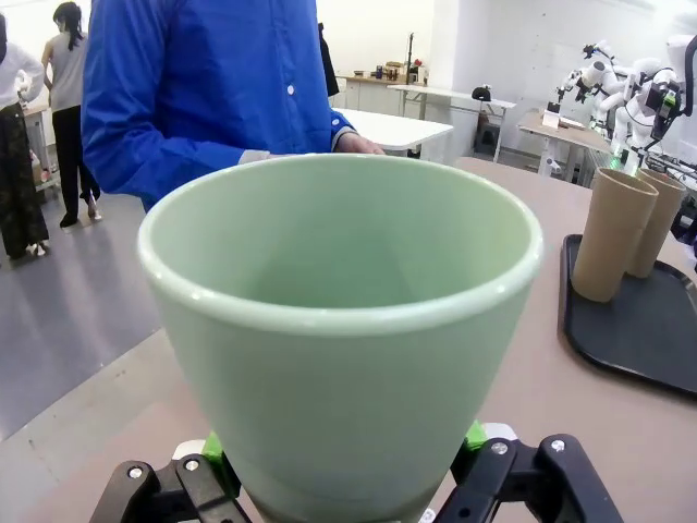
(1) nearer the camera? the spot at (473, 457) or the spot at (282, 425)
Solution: the spot at (282, 425)
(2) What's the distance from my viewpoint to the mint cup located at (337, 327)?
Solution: 5 cm
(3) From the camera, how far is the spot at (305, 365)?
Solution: 5 cm
